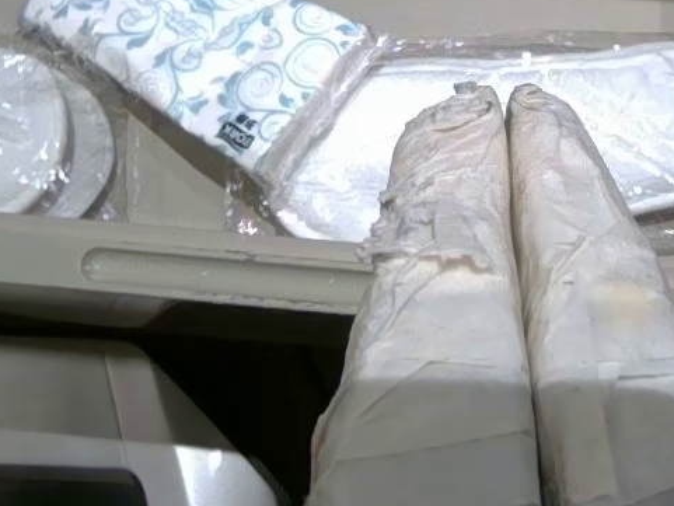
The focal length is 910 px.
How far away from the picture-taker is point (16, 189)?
1.600 feet

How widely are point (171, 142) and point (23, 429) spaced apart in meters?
0.254

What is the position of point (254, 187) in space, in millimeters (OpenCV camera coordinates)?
(-44, -37, 498)

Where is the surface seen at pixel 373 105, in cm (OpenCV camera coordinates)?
(2.0, -7.9, 48.3)

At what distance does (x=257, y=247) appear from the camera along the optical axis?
318 millimetres

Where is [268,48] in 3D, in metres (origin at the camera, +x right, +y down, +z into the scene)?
(-0.036, -0.110, 0.483)

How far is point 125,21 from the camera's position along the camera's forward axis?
19.84 inches

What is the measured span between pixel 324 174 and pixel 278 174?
0.96 inches

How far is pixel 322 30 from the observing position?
1.566ft

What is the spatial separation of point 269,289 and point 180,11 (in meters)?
0.245

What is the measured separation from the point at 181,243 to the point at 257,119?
0.162 m

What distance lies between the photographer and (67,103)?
50.3 cm

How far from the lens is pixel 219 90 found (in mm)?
481

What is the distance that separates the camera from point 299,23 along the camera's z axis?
0.484m

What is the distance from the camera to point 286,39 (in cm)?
48.1

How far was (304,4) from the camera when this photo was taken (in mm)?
489

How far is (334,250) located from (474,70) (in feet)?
0.697

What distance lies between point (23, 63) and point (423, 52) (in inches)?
8.78
